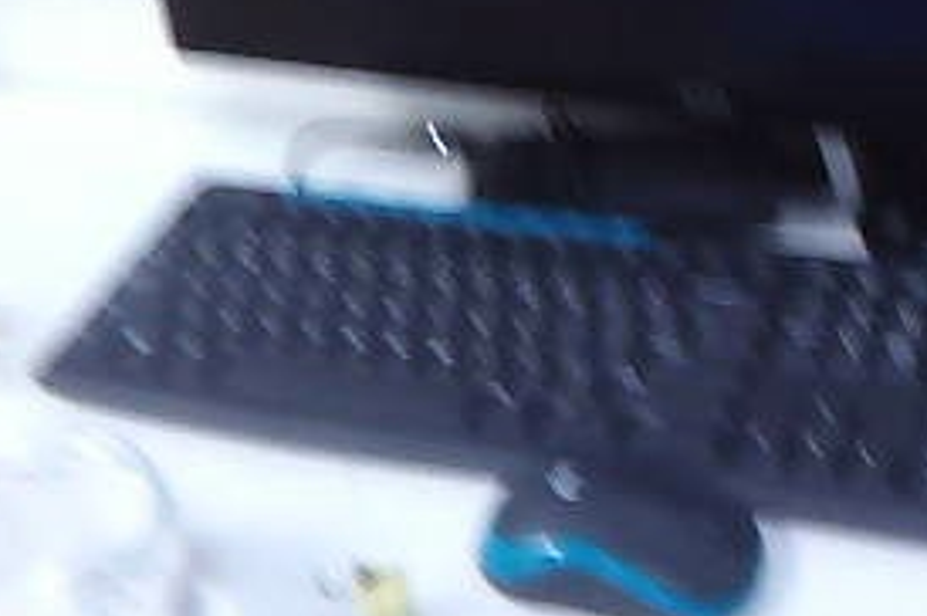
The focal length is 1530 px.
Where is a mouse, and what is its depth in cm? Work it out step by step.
Position in the image: (641, 546)
Edges: (495, 514), (759, 572)
Apparent size = sqrt((759 - 495)^2 + (572 - 514)^2) = 270 px
Real size ≈ 9.0 cm
Distance = focal length * real size / apparent size = 1530 * 9.0 / 270 = 51.0 cm
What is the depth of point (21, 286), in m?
0.726
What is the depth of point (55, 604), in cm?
53.5
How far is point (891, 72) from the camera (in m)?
0.596
